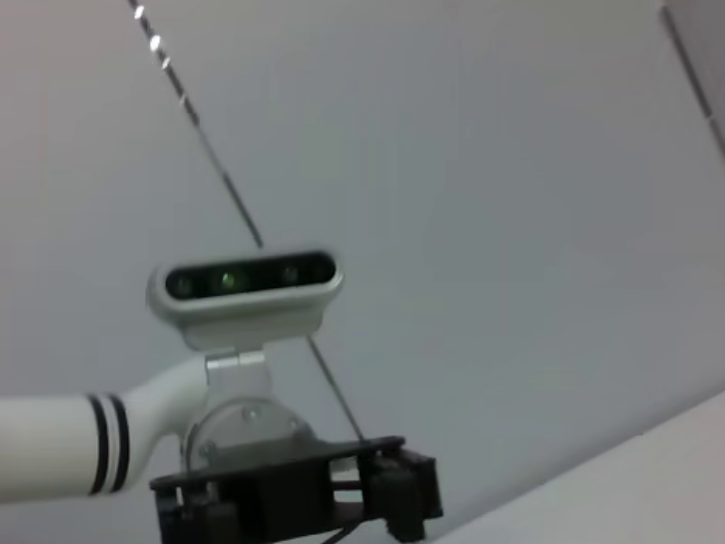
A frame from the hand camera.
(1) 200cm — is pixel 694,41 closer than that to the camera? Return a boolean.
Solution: true
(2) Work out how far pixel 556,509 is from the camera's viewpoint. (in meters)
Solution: 0.771m
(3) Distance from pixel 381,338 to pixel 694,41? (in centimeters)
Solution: 36.4cm
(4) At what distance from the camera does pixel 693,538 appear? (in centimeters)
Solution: 64.2cm
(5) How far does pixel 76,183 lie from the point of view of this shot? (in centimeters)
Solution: 74.9cm
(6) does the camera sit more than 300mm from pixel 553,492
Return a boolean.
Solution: true
